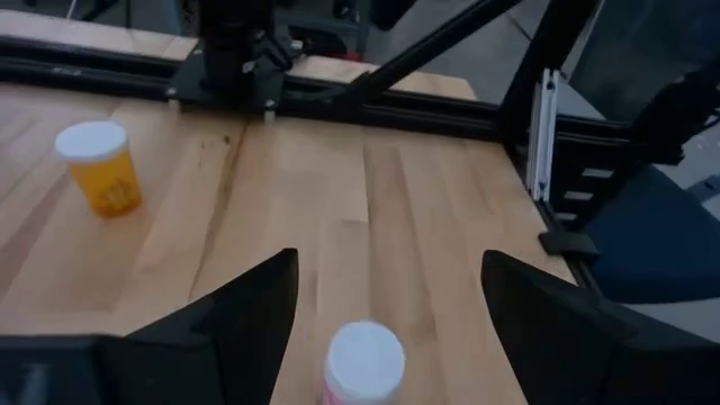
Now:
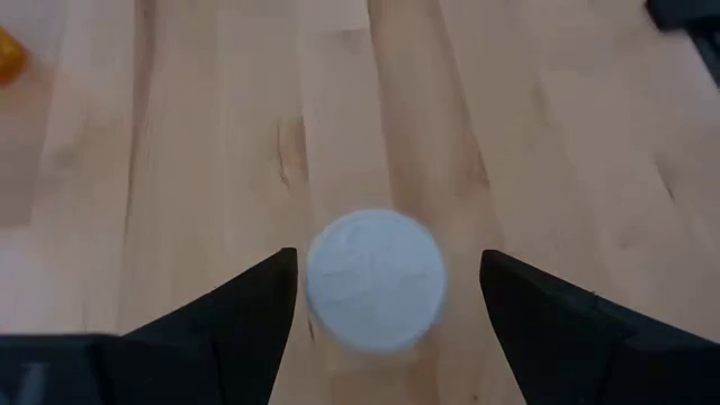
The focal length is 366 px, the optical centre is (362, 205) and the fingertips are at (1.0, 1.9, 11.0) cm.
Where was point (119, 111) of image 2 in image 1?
[195, 244]
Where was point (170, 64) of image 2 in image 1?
[235, 222]
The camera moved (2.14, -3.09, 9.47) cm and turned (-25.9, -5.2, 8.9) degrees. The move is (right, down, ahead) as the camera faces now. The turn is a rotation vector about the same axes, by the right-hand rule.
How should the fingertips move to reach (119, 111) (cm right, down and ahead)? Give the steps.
Match in image 1: (195, 244)
Lens distortion: small
With the camera's turn undone = (195, 244) rotated by (25.9, 5.2, -8.9) degrees = (223, 99)
Disparity in x = 223 − 119 = 104 px
Pixels from centre = 223 − 362 = -139 px
Depth = (focal length × move right − pixels from centre × move ahead) ÷ disparity = (366 × 2.14 − (-139) × 9.47) ÷ 104 = (783.24 − (-1316.33)) ÷ 104 = 2099.57 ÷ 104 = 20.2 cm
Right of the camera ≈ -13.6 cm
Down from the camera ≈ -5.2 cm
Offset = (right, down, depth) − fingertips = (-13.6, -5.2, 20.2) − (1.0, 1.9, 11.0) = (-14.6, -7.1, 9.2) cm
If I closed now, would that point be between the fingertips? no
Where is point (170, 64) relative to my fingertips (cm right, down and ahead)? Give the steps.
Match in image 1: (235, 222)
Lens distortion: small
With the camera's turn undone = (235, 222) rotated by (25.9, 5.2, -8.9) degrees = (255, 69)
Disparity in x = 255 − 170 = 85 px
Pixels from centre = 255 − 362 = -107 px
Depth = (focal length × move right − pixels from centre × move ahead) ÷ disparity = (366 × 2.14 − (-107) × 9.47) ÷ 85 = (783.24 − (-1013.29)) ÷ 85 = 1796.53 ÷ 85 = 21.1 cm
Right of the camera = (x − centre x) × depth ÷ focal length = (170 − 362) × 21.1 ÷ 366 = -11.1 cm
Down from the camera = (y − centre y) × depth ÷ focal length = (64 − 205) × 21.1 ÷ 366 = -8.1 cm
Offset = (right, down, depth) − fingertips = (-11.1, -8.1, 21.1) − (1.0, 1.9, 11.0) = (-12.1, -10.0, 10.1) cm
If I closed now, would that point be between the fingertips? no
